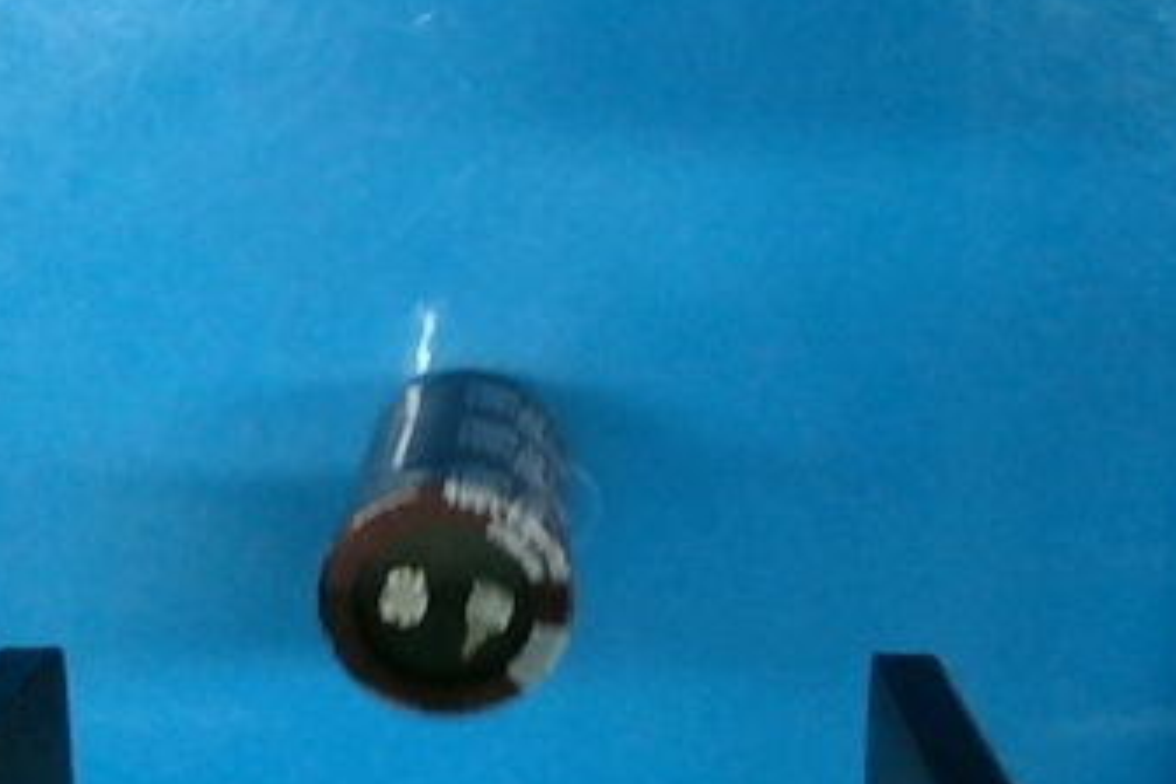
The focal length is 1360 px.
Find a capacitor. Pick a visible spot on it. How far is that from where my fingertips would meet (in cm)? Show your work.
Where the fingertips would meet: at (468, 734), depth ≈ 16.4 cm
Capacitor: at (449, 547), depth ≈ 16.0 cm
Ahead = object depth − fingertip depth = 16.0 − 16.4 = -0.4 cm
Right of the fingertips ≈ -0.2 cm
Down from the fingertips ≈ -2.4 cm
Distance = √(ahead² + right² + down²) = √((-0.4)² + (-0.2)² + (-2.4)²) = 2.4 cm
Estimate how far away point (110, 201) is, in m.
0.197
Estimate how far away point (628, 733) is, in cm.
21.6
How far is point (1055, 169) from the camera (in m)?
0.198
